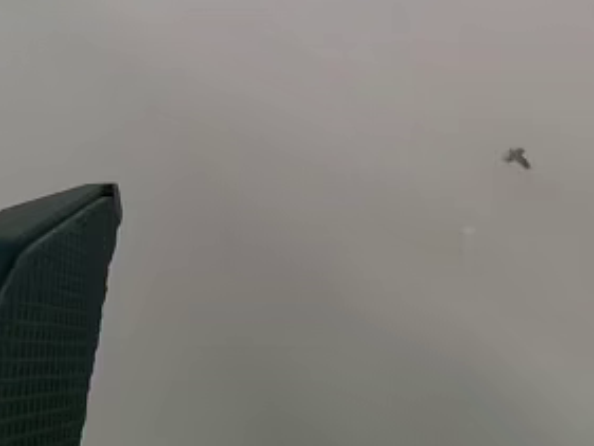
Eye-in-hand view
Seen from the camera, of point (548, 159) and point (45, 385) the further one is point (548, 159).
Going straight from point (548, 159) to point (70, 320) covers 7.3 in.
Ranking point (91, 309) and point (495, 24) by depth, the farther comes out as point (495, 24).
